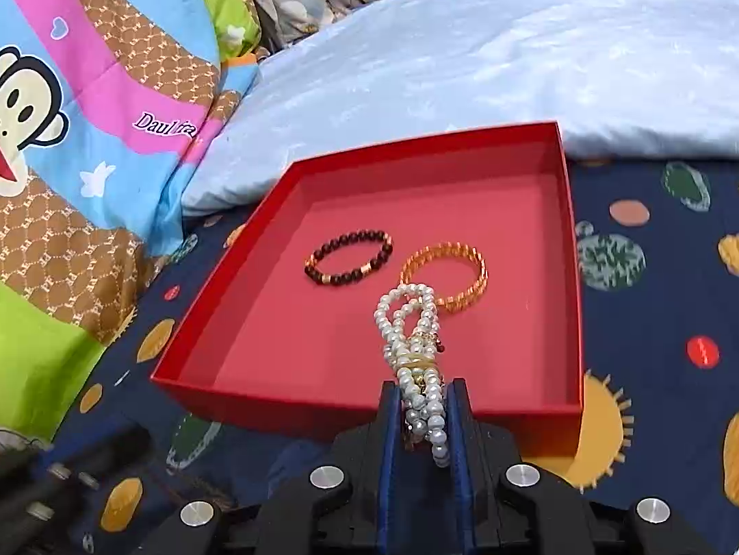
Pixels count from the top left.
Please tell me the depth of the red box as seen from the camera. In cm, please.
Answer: Measured from the camera, the red box is 28.3 cm away.
